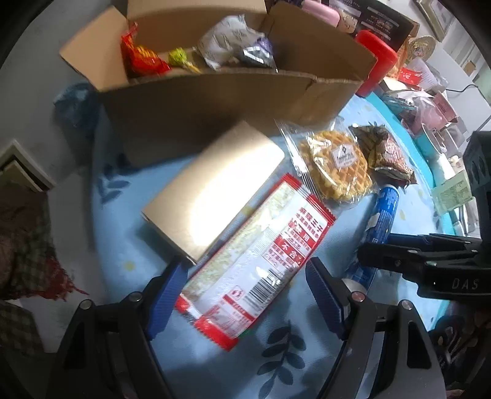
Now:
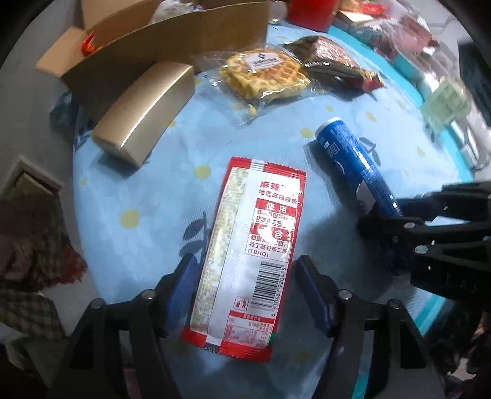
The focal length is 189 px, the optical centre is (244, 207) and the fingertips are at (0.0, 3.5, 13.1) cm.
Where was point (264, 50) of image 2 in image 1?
[341, 137]
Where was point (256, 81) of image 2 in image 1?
[339, 184]
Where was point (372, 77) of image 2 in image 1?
[410, 175]
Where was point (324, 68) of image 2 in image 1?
[385, 171]
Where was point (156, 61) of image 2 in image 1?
[239, 116]
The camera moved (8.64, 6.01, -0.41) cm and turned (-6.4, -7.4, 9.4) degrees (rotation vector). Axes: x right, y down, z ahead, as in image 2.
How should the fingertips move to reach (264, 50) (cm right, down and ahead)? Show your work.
Match in image 1: (341, 137)
Lens distortion: too large to triangulate
Depth by eye: about 15.0 cm
Right of the camera: about 2.1 cm
Down from the camera: about -16.9 cm
From the fingertips = (right, down, depth) - fingertips = (2.1, -16.9, 15.0) - (0.0, 3.5, 13.1) = (2.1, -20.4, 1.9) cm
Between the fingers? no
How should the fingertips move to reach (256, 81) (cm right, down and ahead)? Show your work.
Match in image 1: (339, 184)
Lens distortion: too large to triangulate
Depth by eye: about 14.0 cm
Right of the camera: about 1.0 cm
Down from the camera: about -11.2 cm
From the fingertips = (right, down, depth) - fingertips = (1.0, -11.2, 14.0) - (0.0, 3.5, 13.1) = (1.0, -14.7, 0.9) cm
Between the fingers? no
